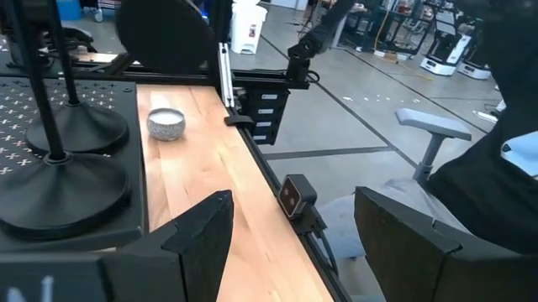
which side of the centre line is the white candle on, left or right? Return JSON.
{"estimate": "left"}
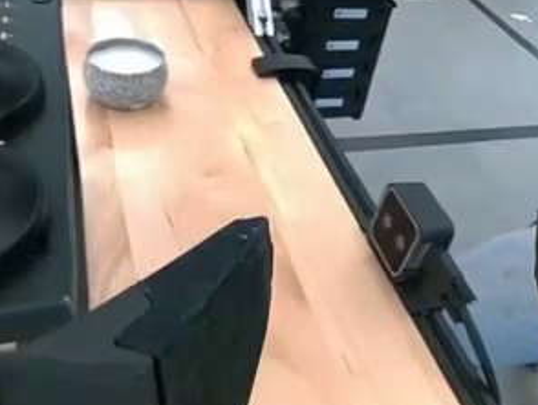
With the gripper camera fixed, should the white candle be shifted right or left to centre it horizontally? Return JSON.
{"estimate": "right"}
